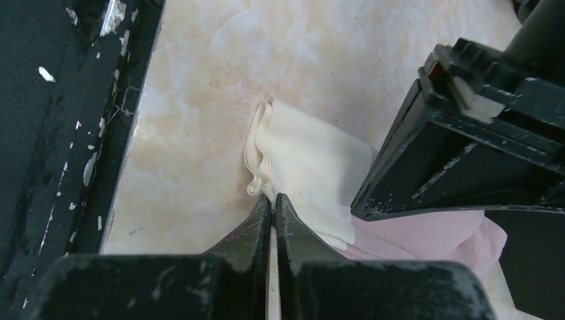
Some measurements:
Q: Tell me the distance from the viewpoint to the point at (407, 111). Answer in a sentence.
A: The point at (407, 111) has a depth from the camera of 135mm.
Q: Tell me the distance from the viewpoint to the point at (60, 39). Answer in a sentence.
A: The point at (60, 39) has a depth from the camera of 111mm.
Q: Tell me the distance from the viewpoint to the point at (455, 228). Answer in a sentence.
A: The point at (455, 228) has a depth from the camera of 218mm.
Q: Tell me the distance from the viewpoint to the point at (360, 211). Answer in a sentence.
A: The point at (360, 211) has a depth from the camera of 163mm.
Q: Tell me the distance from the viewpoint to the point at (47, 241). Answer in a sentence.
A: The point at (47, 241) has a depth from the camera of 111mm.
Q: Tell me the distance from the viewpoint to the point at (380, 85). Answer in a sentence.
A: The point at (380, 85) has a depth from the camera of 221mm.
